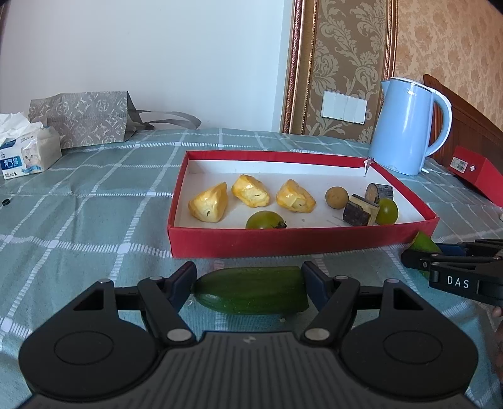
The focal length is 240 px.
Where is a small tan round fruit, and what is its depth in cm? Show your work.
Location: (336, 196)
Edge pixels: (337, 186), (337, 209)
Span in the image = 209 - 186 = 23 px
Physical span ~ 2.9 cm
Distance = focal length * physical span / span in the image = 240 * 2.9 / 23 = 30.3 cm
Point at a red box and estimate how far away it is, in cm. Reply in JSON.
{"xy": [210, 242], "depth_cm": 18.6}
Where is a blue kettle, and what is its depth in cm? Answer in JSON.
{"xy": [399, 145], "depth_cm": 46.9}
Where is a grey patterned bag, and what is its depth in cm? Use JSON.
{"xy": [84, 118], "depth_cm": 41.1}
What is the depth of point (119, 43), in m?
0.561
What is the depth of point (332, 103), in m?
0.693
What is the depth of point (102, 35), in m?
0.527
